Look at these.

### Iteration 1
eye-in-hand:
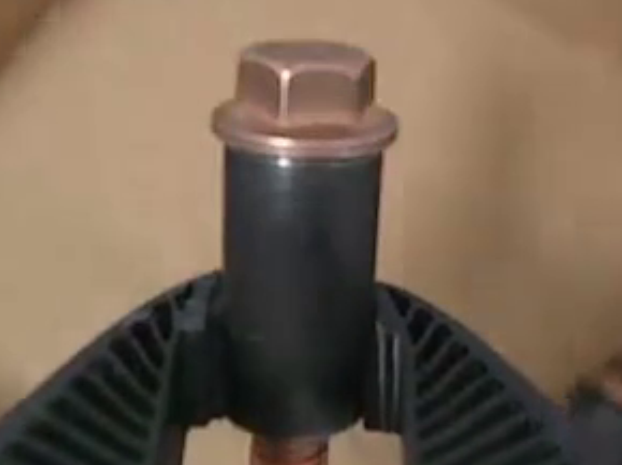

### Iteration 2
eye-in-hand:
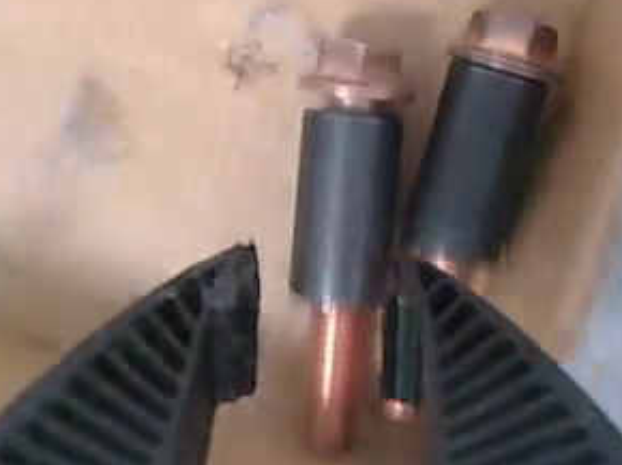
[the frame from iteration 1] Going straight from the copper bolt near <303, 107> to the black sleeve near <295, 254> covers 17mm.
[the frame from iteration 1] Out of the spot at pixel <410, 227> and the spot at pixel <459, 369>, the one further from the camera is the spot at pixel <410, 227>.
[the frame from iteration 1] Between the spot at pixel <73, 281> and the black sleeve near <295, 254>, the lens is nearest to the black sleeve near <295, 254>.
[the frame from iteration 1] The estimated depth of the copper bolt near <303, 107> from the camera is 107mm.
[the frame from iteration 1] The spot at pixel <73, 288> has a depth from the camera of 205mm.
